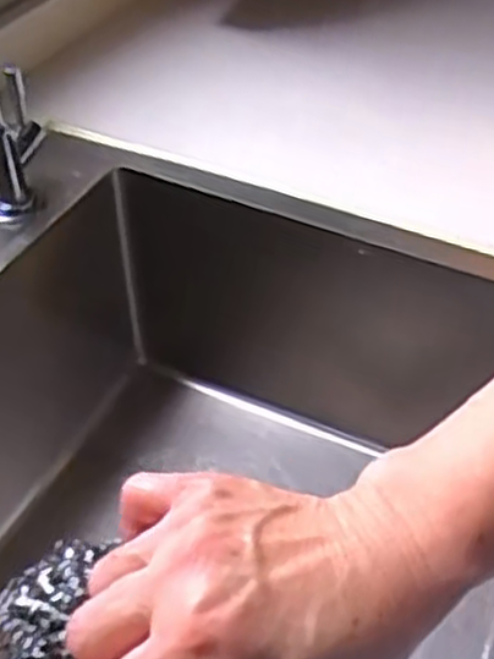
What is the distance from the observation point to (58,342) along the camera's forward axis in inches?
29.05

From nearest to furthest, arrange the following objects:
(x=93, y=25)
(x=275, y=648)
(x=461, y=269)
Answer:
1. (x=275, y=648)
2. (x=461, y=269)
3. (x=93, y=25)

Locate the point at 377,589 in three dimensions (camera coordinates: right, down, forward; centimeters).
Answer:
(3.8, 7.6, 25.7)

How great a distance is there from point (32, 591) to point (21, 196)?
1.127ft

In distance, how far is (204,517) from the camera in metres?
0.271

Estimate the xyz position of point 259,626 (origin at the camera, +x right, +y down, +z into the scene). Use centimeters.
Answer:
(0.4, 8.2, 24.6)

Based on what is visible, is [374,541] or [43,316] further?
[43,316]

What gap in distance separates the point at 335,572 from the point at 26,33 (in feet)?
2.247

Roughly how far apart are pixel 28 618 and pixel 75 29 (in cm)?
65.0

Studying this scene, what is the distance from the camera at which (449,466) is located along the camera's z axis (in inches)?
10.78

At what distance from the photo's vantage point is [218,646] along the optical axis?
24.1 cm

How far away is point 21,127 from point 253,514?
400 millimetres

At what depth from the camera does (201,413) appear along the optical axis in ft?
2.298

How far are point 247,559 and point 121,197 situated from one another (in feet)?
1.369

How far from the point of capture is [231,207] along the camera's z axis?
604 mm

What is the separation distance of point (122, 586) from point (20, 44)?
663mm

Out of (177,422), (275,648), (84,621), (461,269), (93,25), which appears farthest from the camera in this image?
(93,25)

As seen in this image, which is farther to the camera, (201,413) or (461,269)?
(201,413)

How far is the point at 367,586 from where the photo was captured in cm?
25.8

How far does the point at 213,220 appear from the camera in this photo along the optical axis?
0.619 metres

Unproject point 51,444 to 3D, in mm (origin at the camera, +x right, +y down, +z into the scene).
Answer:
(-155, 91, 713)

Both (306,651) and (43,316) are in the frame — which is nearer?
(306,651)

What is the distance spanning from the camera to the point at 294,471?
0.678 metres
